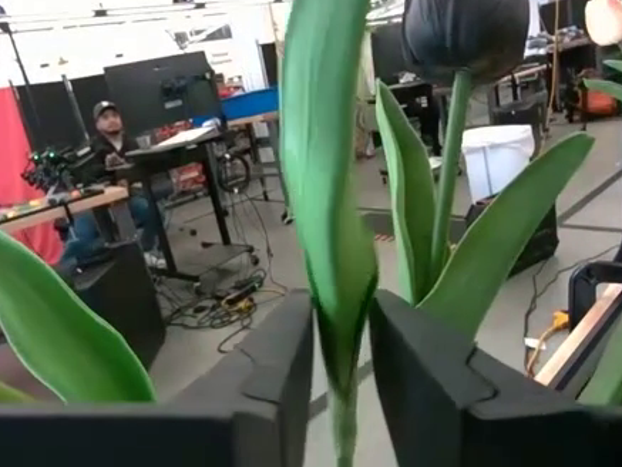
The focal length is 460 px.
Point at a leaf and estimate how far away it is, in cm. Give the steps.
Pixel: (73, 350)
Opposite edges: (8, 340), (63, 282)
Size in the image = √((63 - 8)² + (340 - 282)²) = 80 px
True size ≈ 1.5 cm
Distance from the camera = focal length · true size / size in the image = 460 · 1.5 / 80 = 8.6 cm
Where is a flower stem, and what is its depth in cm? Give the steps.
Pixel: (461, 87)
Opposite edges: (436, 275), (463, 71)
Size in the image = √((463 - 436)² + (275 - 71)²) = 206 px
True size ≈ 6.0 cm
Distance from the camera = focal length · true size / size in the image = 460 · 6.0 / 206 = 13.4 cm
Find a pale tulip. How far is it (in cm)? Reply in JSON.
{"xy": [607, 17], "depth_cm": 41.8}
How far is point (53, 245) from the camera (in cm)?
248.8
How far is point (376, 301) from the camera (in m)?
0.098
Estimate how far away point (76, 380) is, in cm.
9.2
